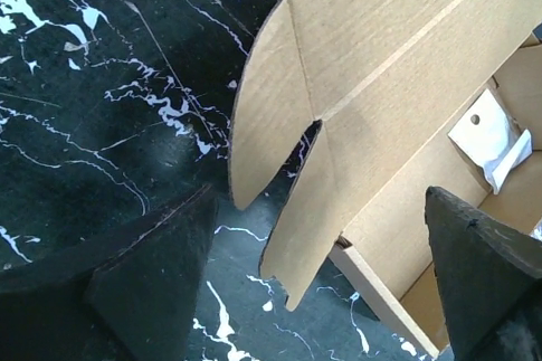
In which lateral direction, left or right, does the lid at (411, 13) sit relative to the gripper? right
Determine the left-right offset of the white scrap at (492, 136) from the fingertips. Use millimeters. 123 millimeters to the right
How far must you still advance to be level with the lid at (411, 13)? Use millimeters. approximately 39 millimeters
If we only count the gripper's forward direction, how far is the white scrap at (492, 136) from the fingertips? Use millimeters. approximately 124 millimeters
